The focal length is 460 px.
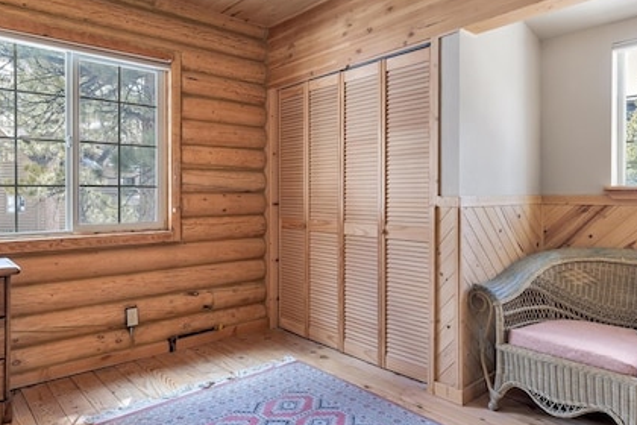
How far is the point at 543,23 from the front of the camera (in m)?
3.23

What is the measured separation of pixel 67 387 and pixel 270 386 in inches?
51.3

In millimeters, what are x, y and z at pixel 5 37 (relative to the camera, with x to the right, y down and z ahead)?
(-1975, -1106, 2859)

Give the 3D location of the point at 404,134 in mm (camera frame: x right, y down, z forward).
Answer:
(573, -524, 3036)

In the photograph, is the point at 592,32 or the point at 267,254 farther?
the point at 267,254

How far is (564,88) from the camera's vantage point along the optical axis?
336 centimetres

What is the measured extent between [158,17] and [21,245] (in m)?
1.89

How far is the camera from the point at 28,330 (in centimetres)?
295

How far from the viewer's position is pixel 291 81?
3881mm

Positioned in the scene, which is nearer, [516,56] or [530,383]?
[530,383]

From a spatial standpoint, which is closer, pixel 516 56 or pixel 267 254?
pixel 516 56

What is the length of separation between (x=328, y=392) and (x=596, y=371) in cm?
148

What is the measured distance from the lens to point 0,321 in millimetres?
2435

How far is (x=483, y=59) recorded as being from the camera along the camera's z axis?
286 centimetres

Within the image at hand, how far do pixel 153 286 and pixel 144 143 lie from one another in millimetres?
1096

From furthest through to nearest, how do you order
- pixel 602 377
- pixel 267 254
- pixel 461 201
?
pixel 267 254
pixel 461 201
pixel 602 377

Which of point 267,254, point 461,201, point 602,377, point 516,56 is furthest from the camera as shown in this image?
point 267,254

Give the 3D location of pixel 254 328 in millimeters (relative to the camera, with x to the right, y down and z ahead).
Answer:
(-576, 1033, 4088)

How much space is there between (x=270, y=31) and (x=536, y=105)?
233 cm

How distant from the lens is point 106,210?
11.0 feet

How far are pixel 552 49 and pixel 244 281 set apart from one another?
311 centimetres

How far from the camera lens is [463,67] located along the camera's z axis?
8.89 feet

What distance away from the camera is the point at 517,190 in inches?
126
